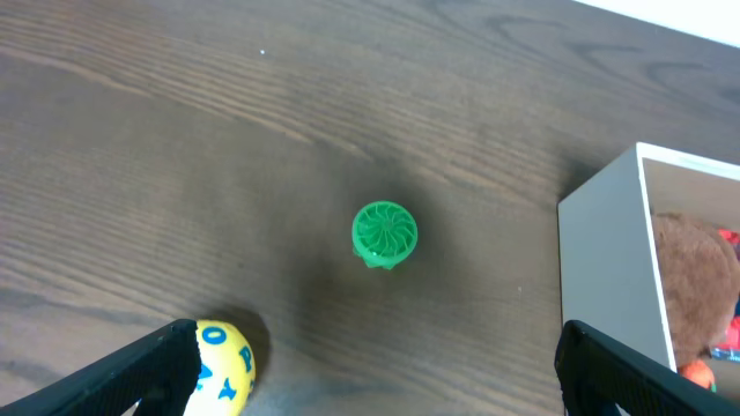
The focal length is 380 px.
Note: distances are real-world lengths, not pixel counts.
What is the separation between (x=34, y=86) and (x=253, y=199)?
23.3 centimetres

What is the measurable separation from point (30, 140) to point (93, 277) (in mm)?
144

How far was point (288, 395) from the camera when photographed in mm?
257

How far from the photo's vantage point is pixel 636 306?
0.23 metres

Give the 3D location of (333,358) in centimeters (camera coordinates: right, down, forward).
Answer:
(-2.9, 10.9, 27.2)

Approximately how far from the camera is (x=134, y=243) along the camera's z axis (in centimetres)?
28.8

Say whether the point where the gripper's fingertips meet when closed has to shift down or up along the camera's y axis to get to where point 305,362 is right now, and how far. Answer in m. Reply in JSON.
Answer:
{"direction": "down", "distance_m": 0.076}

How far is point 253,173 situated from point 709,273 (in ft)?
1.16

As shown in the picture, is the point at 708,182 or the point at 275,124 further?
the point at 275,124

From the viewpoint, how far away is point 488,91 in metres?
0.41

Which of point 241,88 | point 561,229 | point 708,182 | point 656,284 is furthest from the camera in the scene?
point 241,88

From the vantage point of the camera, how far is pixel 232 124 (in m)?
0.35

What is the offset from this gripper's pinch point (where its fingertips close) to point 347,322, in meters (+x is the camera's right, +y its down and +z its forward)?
(-0.019, 0.053, 0.189)

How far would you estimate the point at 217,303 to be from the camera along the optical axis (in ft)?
0.91

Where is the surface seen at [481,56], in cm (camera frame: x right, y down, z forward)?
(12.5, -17.8, 43.4)

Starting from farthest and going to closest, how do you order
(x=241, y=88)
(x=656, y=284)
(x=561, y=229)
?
(x=241, y=88) → (x=561, y=229) → (x=656, y=284)

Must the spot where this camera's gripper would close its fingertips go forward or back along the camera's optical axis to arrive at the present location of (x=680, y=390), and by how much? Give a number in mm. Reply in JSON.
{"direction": "back", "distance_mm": 33}

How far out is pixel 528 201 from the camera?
35.5 centimetres

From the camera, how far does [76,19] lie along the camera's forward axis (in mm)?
380

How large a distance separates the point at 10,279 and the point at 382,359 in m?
0.27

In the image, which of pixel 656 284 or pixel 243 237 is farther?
pixel 243 237

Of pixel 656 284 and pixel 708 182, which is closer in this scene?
pixel 656 284

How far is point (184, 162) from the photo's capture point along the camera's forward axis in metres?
0.32

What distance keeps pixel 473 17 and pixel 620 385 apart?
0.48m

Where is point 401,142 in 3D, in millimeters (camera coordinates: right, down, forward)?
(27, -64, 365)

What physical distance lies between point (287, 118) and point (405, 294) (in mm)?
198

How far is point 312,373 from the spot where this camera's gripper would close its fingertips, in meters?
0.19
